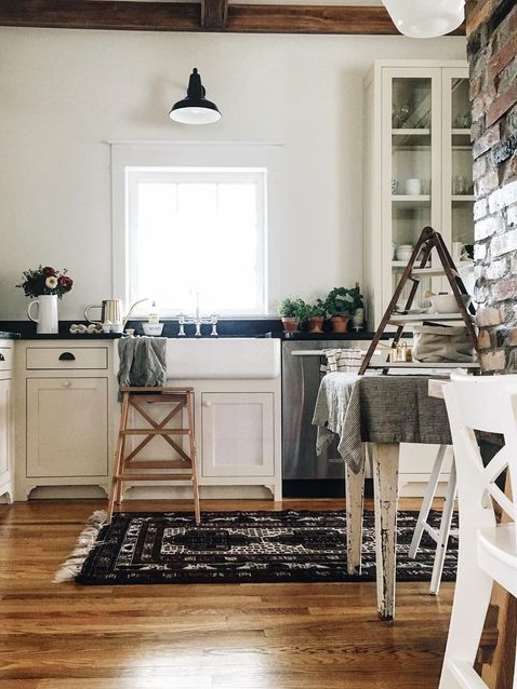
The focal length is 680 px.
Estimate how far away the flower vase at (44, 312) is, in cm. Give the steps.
Edges: (42, 294), (42, 334)
Actual size ≈ 23.8 cm
Size in the image = 334 − 294 = 40 px
Distance = focal length × actual size ÷ size in the image = 680 × 23.8 ÷ 40 = 404.6 cm
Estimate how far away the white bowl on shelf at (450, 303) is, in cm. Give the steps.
Edges: (430, 302), (470, 302)
Actual size ≈ 12.3 cm
Size in the image = 470 − 430 = 40 px
Distance = focal length × actual size ÷ size in the image = 680 × 12.3 ÷ 40 = 209.1 cm
